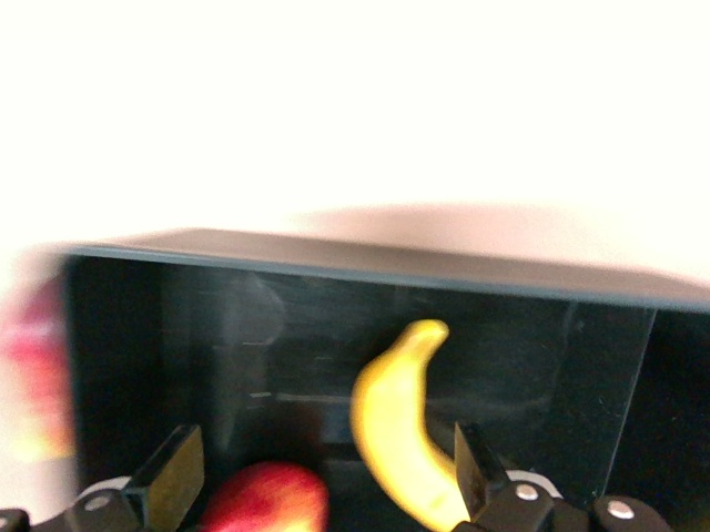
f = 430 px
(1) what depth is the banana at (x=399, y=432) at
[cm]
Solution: 25.8 cm.
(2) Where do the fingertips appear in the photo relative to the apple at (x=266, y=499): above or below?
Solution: Above.
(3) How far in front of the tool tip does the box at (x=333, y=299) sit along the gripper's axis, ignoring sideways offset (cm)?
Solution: 9.8 cm.
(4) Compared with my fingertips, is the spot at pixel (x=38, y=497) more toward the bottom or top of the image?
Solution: Bottom.
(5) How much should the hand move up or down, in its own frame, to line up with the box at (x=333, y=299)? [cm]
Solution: Up 3.6 cm.
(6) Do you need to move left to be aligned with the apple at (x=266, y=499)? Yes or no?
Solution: Yes.
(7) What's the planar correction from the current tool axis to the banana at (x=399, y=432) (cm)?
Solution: Right 3.5 cm, then down 4.3 cm.
